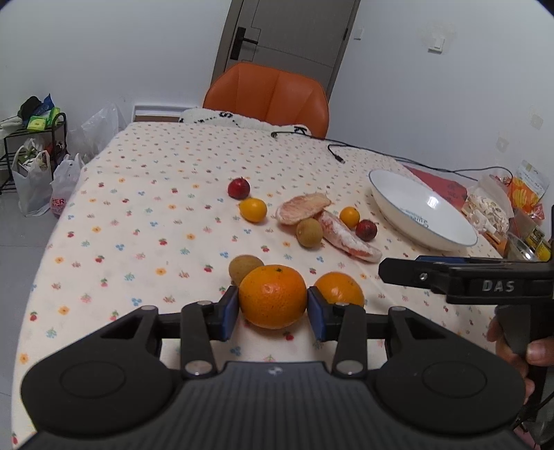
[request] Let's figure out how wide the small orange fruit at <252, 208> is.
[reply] It measures about 2.7 centimeters.
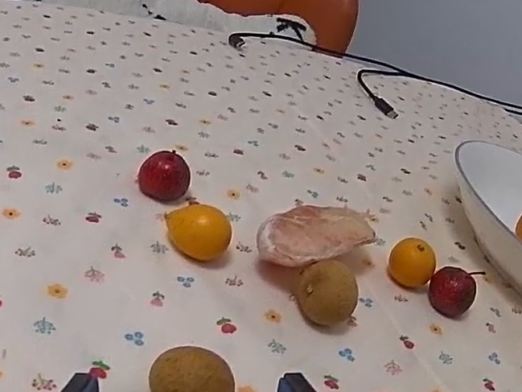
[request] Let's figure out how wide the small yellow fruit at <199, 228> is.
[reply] It measures about 2.6 centimeters.
